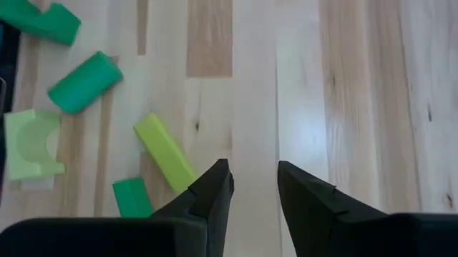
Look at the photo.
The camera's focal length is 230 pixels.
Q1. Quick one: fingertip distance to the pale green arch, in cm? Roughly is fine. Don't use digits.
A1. twenty-two centimetres

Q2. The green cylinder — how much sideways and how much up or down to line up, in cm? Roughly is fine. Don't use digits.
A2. left fifteen centimetres, up two centimetres

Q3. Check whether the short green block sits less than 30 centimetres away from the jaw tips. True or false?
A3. true

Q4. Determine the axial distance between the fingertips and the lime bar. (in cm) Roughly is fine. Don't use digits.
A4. nine centimetres

